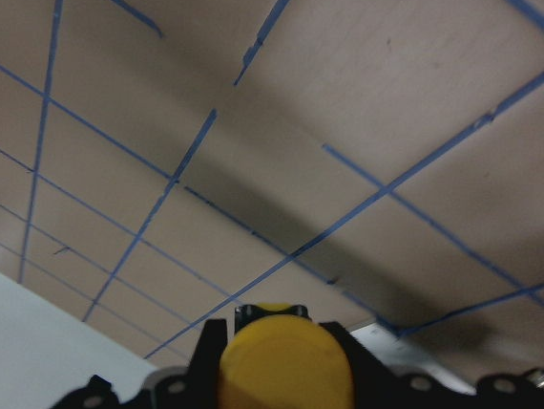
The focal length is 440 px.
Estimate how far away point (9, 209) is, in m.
1.062
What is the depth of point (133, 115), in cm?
66.0
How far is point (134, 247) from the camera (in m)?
0.958
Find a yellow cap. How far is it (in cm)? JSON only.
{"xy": [283, 365], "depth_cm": 12.8}
